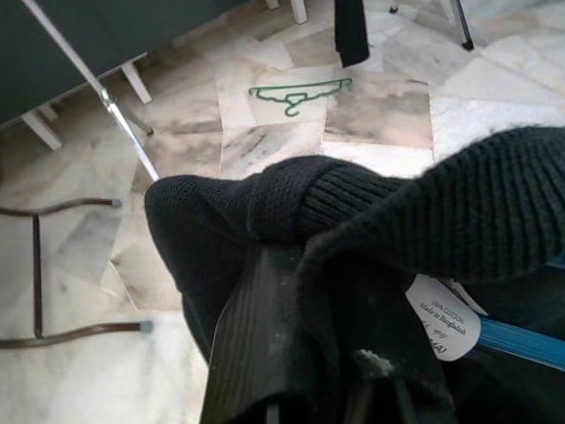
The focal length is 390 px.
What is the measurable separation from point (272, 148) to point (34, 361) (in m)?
0.842

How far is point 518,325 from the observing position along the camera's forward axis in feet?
0.363

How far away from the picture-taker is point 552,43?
3.822ft

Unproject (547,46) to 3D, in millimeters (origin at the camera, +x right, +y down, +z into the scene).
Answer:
(788, -492, 1163)

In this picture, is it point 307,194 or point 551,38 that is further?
point 551,38

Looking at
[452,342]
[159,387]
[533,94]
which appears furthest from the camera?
[533,94]

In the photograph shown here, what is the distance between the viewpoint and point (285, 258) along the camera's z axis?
0.225 ft

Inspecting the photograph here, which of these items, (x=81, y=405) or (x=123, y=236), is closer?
(x=81, y=405)

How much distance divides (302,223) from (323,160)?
0.013m

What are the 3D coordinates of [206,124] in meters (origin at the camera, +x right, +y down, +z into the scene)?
(-0.268, -0.306, 1.364)

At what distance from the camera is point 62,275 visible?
111.0 cm

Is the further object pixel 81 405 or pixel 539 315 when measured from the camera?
pixel 81 405

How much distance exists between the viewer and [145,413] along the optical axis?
2.707 ft

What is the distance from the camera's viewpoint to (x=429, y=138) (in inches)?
41.92

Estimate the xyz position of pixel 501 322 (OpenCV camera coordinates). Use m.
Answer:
(0.061, 0.031, 0.110)

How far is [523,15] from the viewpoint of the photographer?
128.0 cm

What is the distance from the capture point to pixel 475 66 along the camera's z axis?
3.894 feet

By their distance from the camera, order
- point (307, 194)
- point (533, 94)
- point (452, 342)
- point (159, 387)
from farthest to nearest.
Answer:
point (533, 94), point (159, 387), point (452, 342), point (307, 194)

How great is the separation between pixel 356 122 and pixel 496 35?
1.848 ft

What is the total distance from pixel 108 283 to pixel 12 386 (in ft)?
1.000

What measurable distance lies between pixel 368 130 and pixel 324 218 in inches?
44.23

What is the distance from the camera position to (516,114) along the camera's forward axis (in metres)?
1.040

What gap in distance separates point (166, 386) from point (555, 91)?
4.015ft
